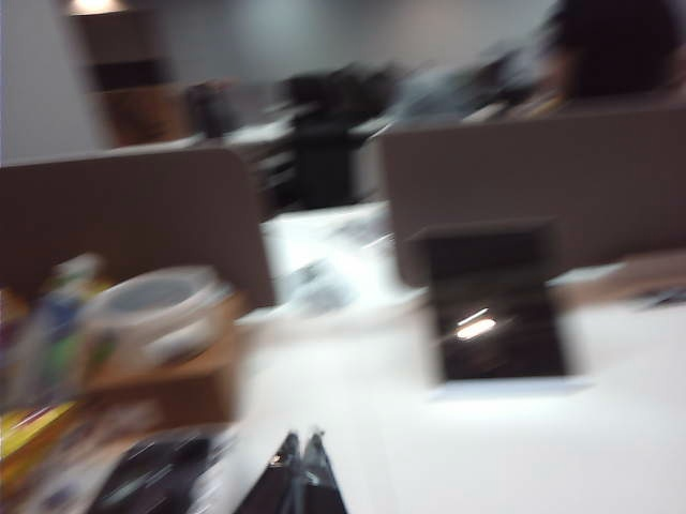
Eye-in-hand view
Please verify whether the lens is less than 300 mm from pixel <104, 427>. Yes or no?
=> No.
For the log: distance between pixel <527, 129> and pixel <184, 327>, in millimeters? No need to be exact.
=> A string stretched from pixel <527, 129> to pixel <184, 327> would measure 611 mm.
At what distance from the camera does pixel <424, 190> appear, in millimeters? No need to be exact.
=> Pixel <424, 190> is at a depth of 822 mm.
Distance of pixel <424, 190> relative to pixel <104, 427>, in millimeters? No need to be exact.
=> Straight-line distance, pixel <104, 427> to pixel <424, 190>: 590 mm.
